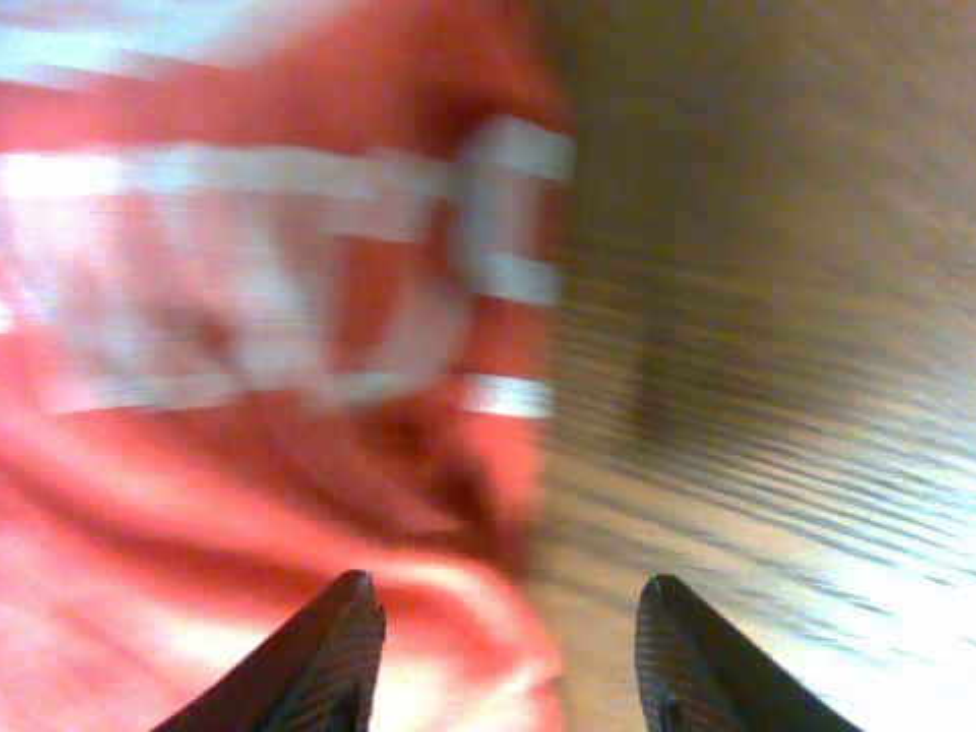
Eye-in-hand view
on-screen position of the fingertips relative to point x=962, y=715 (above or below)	Above.
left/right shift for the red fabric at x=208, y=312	6.5 centimeters to the left.
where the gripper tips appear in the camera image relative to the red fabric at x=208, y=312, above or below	Below.
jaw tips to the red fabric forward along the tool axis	6.2 centimeters.
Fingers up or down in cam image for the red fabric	Up.
